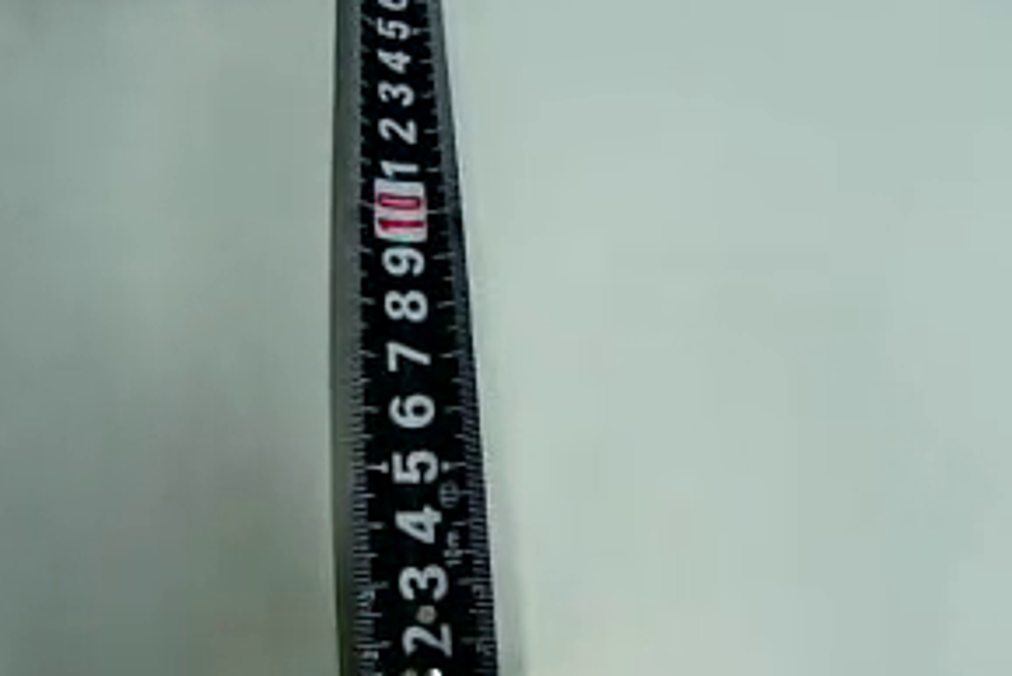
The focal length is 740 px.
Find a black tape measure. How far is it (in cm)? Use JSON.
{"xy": [418, 562], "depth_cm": 12.0}
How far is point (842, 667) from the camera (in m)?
0.124
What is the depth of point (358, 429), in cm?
12.6
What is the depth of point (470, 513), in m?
0.123
